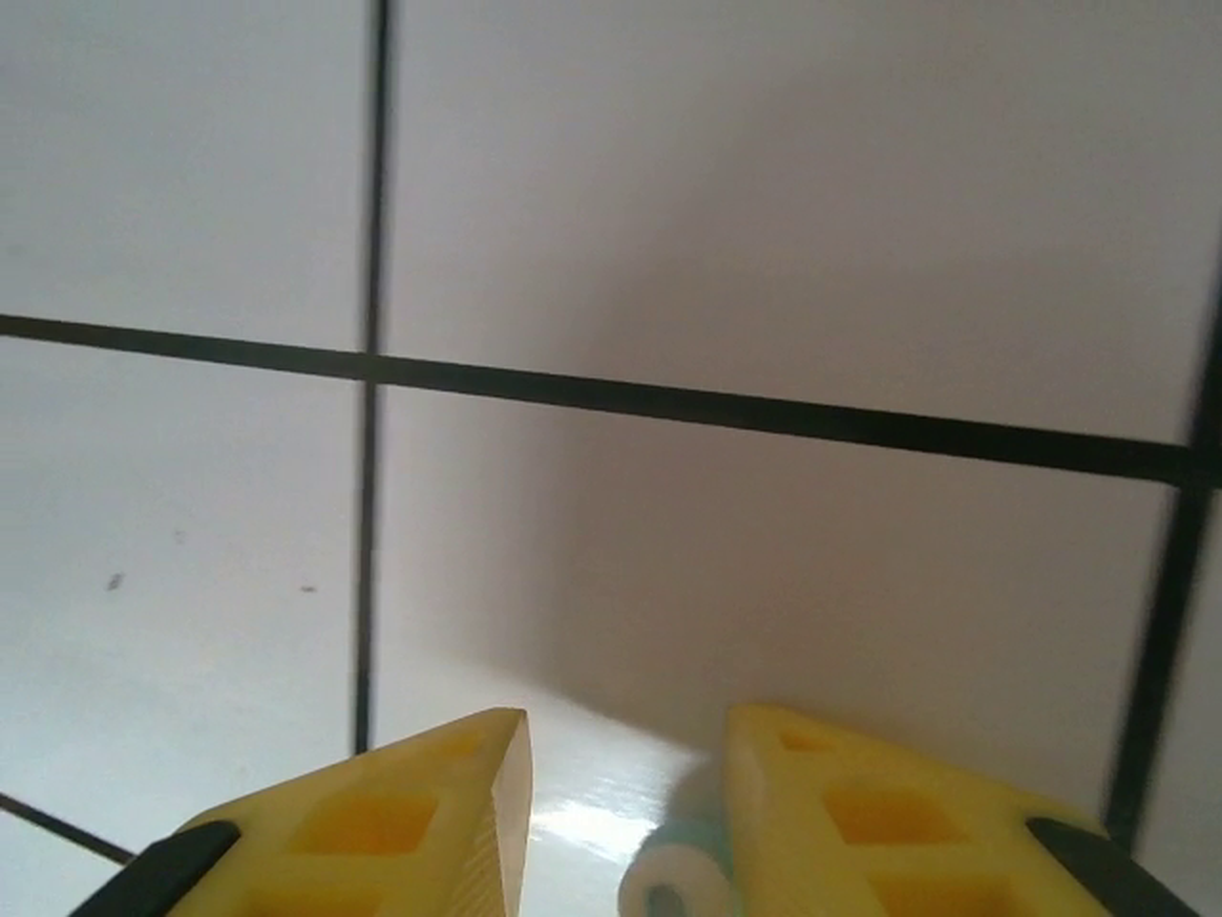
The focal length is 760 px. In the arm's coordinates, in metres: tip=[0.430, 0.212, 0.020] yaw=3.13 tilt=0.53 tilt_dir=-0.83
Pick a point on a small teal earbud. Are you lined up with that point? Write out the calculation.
Small teal earbud: at (673, 887)
Going straight down, the gripper lands at: (646, 722)
Offset right in the image ≈ 0.003 m
Offset up in the image ≈ -0.022 m
Image right, in the arm's axes = (cos(yaw), sin(yaw)) = (cos(3.13), sin(3.13)) = (-1.000, 0.012)
Image up, in the arm's axes = (-sin(yaw), cos(yaw)) = (-0.012, -1.000)
Move = offset right × image right + offset up × image up = 0.003 × (-1.000, 0.012) + (-0.022) × (-0.012, -1.000) = (-0.003, 0.022) m
New position = tip + move = (0.430, 0.212) + (-0.003, 0.022) = (0.427, 0.234) m
Distance to move = √((-0.003)² + 0.022²) = 0.022 m
Lined up (within 0.02 m)? 0.022 ≥ 0.02, so no
